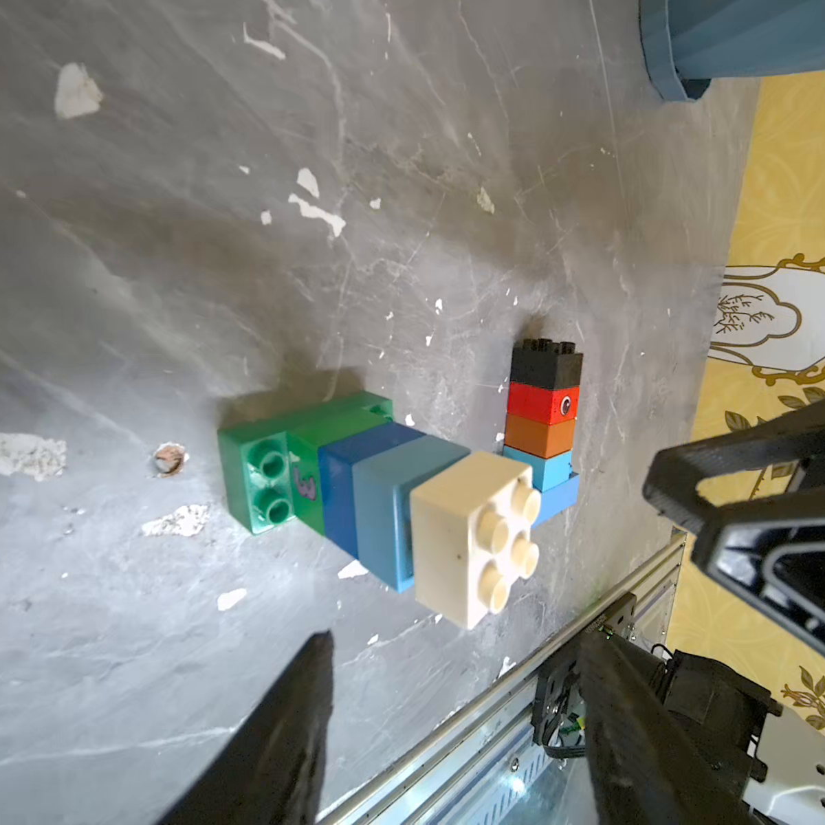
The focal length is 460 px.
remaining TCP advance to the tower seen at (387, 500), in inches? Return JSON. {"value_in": 1.5}
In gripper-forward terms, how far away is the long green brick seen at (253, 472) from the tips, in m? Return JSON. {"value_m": 0.064}
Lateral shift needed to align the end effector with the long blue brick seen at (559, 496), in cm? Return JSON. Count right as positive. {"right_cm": 6.9}
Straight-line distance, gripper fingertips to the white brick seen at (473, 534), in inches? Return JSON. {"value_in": 1.0}
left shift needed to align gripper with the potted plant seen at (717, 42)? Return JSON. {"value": false}
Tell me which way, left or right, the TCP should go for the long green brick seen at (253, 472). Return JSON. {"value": "left"}
